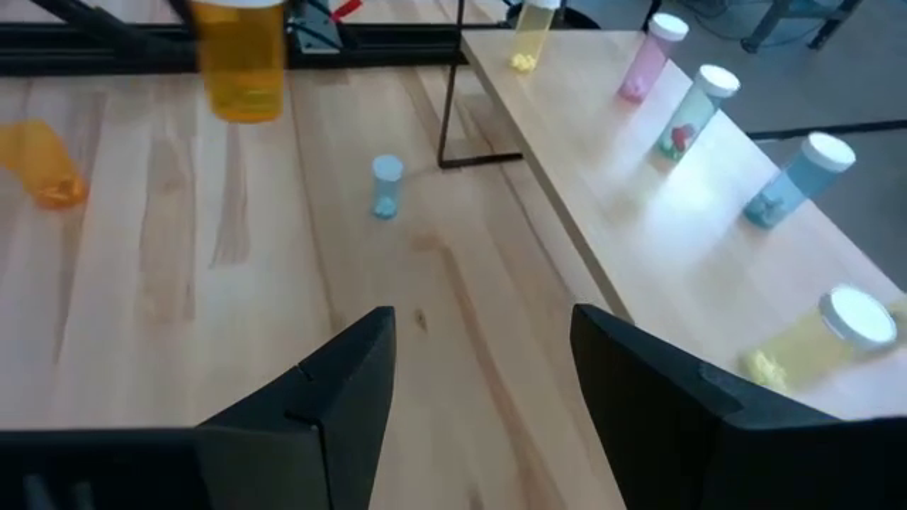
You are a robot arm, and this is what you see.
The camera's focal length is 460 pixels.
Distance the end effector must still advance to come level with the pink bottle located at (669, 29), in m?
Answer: 0.266 meters
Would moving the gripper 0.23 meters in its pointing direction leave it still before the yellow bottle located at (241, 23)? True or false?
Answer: false
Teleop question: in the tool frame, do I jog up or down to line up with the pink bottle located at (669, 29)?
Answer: up
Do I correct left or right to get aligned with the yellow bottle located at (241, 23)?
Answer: left
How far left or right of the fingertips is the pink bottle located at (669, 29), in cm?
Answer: 14.5 centimeters right
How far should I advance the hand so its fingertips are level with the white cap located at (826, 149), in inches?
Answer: 6.7 inches
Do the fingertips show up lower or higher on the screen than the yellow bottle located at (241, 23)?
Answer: lower
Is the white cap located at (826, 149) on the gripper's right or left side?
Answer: right
